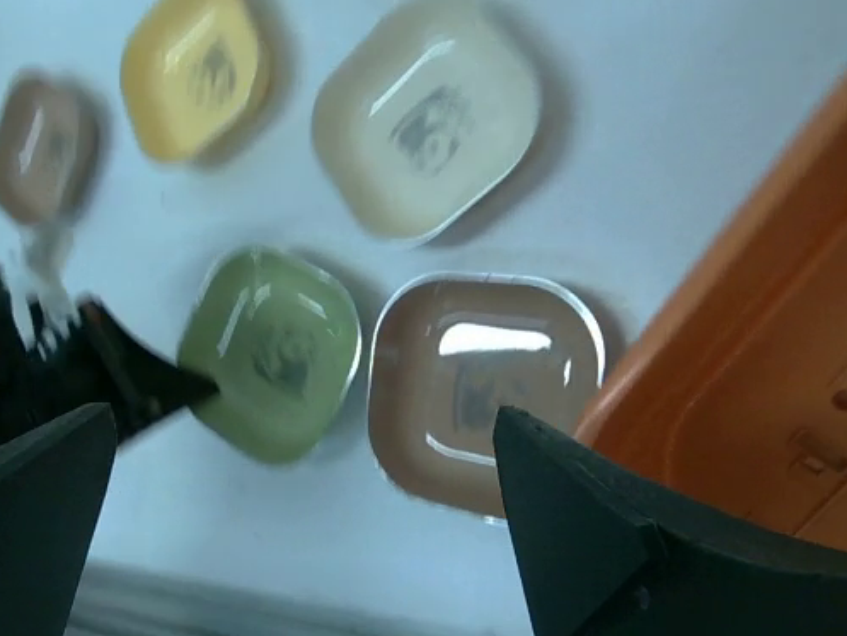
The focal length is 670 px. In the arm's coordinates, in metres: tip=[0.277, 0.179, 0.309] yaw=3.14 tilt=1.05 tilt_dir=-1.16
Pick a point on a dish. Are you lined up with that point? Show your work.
Dish: pixel (426, 115)
Where the gripper would land if lowered vertically: (612, 390)
Gap right in the image ≈ -0.114 m
Gap up in the image ≈ 0.186 m
Image right, in the arm's axes = (cos(yaw), sin(yaw)) = (cos(3.14), sin(3.14)) = (-1.000, 0.002)
Image up, in the arm's axes = (-sin(yaw), cos(yaw)) = (-0.002, -1.000)
Move = gap right * image right + gap up * image up = -0.114 * (-1.000, 0.002) + 0.186 * (-0.002, -1.000) = (0.114, -0.186) m
Target = tip + move = (0.277, 0.179) + (0.114, -0.186) = (0.391, -0.007) m
Distance to move = sqrt(0.114^2 + (-0.186)^2) = 0.218 m
Lined up (within 0.02 m)? 0.218 >= 0.02, so no
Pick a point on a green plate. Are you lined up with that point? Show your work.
Green plate: pixel (275, 328)
Where the gripper would land if lowered vertically: (612, 390)
Gap right in the image ≈ -0.247 m
Gap up in the image ≈ 0.045 m
Image right, in the arm's axes = (cos(yaw), sin(yaw)) = (cos(3.14), sin(3.14)) = (-1.000, 0.002)
Image up, in the arm's axes = (-sin(yaw), cos(yaw)) = (-0.002, -1.000)
Move = gap right * image right + gap up * image up = -0.247 * (-1.000, 0.002) + 0.045 * (-0.002, -1.000) = (0.247, -0.045) m
Target = tip + move = (0.277, 0.179) + (0.247, -0.045) = (0.524, 0.134) m
Distance to move = sqrt(0.247^2 + (-0.045)^2) = 0.251 m
Lined up (within 0.02 m)? 0.251 >= 0.02, so no
